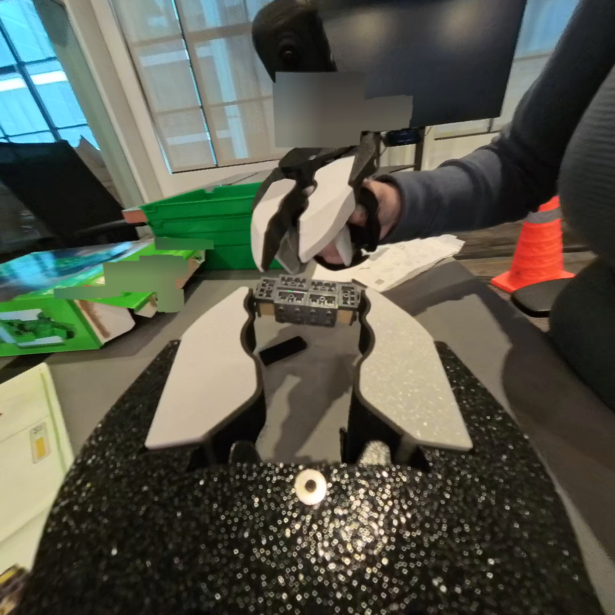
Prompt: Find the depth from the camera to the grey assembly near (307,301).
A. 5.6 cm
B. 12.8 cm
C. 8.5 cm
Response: B

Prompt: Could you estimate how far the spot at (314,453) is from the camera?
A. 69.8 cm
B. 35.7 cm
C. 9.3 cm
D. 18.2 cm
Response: D

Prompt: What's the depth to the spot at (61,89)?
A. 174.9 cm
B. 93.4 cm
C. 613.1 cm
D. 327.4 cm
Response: D

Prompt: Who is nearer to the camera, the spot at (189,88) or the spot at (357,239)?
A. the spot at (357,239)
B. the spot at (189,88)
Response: A

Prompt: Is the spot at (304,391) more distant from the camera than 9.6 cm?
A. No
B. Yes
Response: B

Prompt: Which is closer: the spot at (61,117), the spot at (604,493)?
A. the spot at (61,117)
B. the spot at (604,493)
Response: B

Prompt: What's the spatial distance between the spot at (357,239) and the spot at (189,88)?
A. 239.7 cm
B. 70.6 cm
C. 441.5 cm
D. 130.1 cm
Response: C

